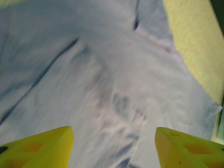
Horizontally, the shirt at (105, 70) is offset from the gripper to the left.
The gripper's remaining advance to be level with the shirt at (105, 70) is 0.12 metres.
